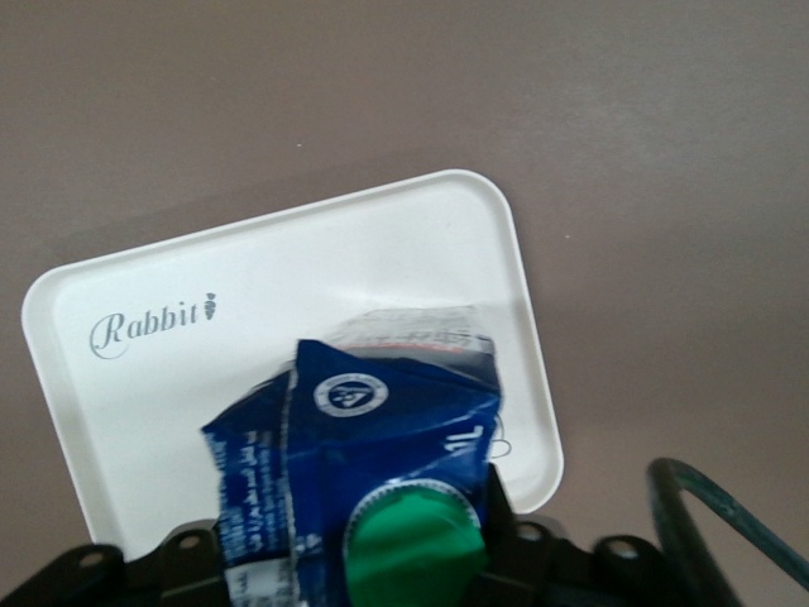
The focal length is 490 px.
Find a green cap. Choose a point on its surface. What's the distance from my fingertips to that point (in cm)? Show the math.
Where the fingertips would meet: pixel (375, 483), depth ≈ 16.4 cm
Green cap: pixel (416, 548), depth ≈ 10.7 cm
Forward = object depth − fingertip depth = 10.7 − 16.4 = -5.7 cm
Right of the fingertips ≈ 1.3 cm
Down from the fingertips ≈ -0.6 cm
Distance = √(forward² + right² + down²) = √((-5.7)² + 1.3² + (-0.6)²) = 5.9 cm
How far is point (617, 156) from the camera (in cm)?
29.7
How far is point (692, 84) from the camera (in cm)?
29.3
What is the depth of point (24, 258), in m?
0.31
